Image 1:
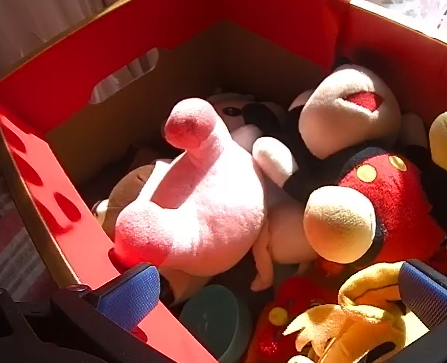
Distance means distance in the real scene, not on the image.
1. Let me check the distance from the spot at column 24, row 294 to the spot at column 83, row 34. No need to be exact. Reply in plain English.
12 in
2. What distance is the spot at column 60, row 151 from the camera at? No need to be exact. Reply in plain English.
Approximately 13 in.
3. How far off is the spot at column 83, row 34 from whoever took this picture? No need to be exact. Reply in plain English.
Its depth is about 11 in.
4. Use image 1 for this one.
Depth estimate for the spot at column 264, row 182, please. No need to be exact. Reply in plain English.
I'd estimate 10 in.
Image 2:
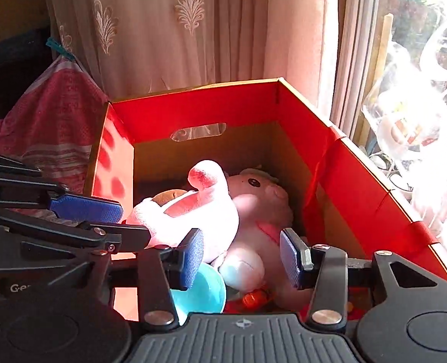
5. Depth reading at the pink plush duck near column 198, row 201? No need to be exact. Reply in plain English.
12 in.
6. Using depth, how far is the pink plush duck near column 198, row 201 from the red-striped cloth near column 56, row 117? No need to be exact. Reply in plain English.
Around 17 in, point to point.
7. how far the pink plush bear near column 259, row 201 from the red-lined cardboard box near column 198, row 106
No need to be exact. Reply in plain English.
Straight line: 6 in.
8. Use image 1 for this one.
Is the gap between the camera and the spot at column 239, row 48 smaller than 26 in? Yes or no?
yes
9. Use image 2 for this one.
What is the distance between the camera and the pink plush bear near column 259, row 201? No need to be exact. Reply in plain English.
14 in.
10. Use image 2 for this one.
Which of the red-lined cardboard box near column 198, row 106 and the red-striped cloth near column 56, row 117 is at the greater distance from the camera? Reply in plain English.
It's the red-striped cloth.
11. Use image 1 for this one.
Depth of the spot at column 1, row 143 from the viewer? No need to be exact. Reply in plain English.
8 in or so.
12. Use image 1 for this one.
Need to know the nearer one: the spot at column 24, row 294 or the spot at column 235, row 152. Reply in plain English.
Going with the spot at column 235, row 152.
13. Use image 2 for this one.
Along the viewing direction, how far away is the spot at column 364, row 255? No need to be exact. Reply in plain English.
10 in, roughly.
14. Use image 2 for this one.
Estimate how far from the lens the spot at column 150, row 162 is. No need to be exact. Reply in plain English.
Looks like 17 in.
